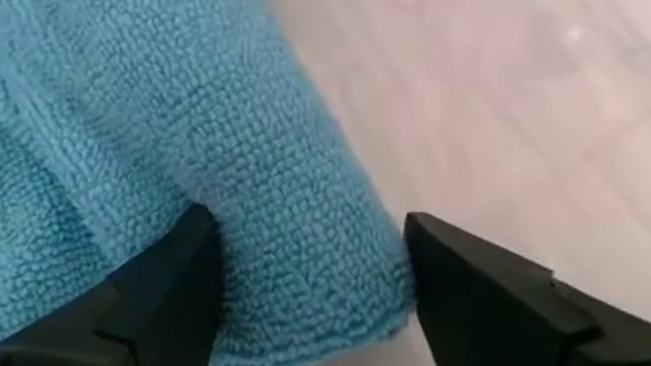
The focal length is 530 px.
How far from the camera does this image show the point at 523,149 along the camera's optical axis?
13.1 cm

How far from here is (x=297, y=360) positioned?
10.4cm

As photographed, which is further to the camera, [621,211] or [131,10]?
[621,211]

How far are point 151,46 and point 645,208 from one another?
12.0 cm

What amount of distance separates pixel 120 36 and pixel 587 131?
11.2cm

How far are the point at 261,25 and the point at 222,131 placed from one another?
0.081 ft

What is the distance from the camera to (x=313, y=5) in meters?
0.129

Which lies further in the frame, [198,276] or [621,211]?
[621,211]

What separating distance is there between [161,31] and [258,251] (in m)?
0.049

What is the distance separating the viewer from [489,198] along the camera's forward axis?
127 mm

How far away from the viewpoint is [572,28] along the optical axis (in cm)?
14.0

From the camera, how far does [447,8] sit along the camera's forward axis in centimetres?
13.5

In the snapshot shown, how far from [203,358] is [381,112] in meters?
0.069

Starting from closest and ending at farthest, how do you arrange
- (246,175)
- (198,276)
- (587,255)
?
(198,276)
(246,175)
(587,255)

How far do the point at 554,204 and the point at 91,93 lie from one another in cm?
10.8

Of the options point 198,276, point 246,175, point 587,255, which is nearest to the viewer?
point 198,276

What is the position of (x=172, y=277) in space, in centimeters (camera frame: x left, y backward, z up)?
(2.2, -7.3, -1.3)

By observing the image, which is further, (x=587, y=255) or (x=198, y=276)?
(x=587, y=255)

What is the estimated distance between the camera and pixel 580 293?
0.248 ft

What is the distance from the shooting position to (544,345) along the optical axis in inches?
2.63

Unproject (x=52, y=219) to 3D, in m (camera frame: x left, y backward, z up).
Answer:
(0.061, -0.112, -0.008)

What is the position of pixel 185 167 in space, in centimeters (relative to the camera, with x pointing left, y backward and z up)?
(2.9, -10.4, 0.3)

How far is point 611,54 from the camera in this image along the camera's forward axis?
5.55 inches
